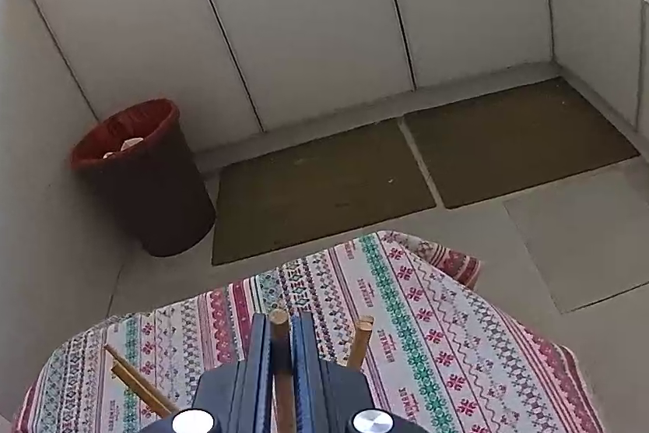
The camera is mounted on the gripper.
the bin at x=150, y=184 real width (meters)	0.22
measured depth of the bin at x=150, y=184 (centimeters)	98
